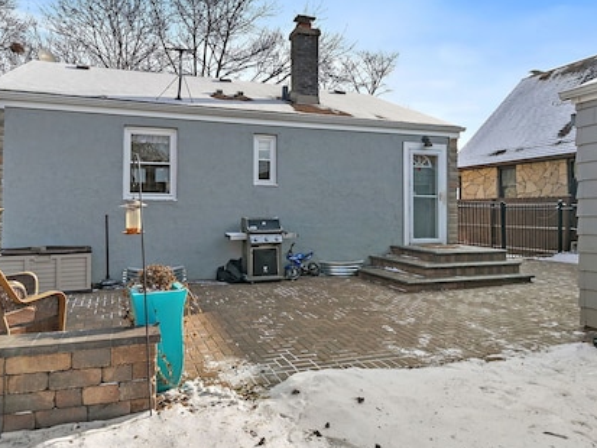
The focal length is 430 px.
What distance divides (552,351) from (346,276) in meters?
4.67

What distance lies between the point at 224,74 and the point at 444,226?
39.6 feet

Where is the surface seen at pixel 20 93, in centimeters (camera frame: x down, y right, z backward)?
(-212, -451, -647)

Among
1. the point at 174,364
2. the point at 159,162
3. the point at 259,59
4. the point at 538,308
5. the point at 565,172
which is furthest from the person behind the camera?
the point at 259,59

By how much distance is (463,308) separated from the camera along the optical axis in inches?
252

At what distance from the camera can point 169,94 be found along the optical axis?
8.22 meters

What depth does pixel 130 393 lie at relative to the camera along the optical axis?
9.19ft

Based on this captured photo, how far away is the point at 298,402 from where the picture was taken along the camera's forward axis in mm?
3161

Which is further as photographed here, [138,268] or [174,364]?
[138,268]

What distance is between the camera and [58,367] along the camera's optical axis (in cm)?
261

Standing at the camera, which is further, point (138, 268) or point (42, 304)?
point (138, 268)

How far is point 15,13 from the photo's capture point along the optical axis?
1483cm

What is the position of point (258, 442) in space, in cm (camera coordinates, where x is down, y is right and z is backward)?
(129, -25, -263)

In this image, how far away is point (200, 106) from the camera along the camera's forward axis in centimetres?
781

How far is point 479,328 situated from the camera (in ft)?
17.5

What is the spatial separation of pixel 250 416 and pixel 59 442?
116 centimetres

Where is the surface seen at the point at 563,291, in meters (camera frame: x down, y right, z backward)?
(1.10, 4.40, -7.80)

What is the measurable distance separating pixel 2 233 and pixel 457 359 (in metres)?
6.79

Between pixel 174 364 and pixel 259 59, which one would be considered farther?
pixel 259 59

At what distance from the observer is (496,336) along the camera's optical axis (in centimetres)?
505

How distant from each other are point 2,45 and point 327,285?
610 inches

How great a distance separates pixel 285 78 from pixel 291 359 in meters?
16.2

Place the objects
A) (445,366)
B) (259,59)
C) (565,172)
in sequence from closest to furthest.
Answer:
1. (445,366)
2. (565,172)
3. (259,59)
